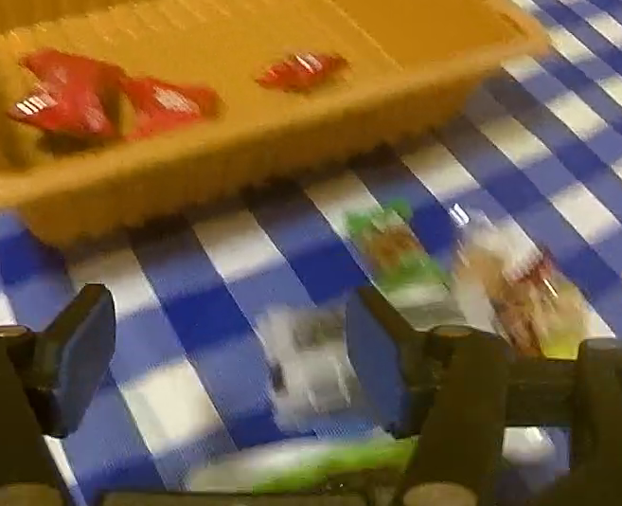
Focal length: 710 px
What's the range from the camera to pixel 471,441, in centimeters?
7.7 cm.
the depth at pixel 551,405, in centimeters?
9.6 cm.
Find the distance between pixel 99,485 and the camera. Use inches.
8.7 in.
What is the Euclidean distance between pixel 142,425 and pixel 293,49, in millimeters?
233 mm.
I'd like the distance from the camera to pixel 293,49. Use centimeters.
38.4 cm.
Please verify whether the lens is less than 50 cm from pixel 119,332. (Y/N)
Y.
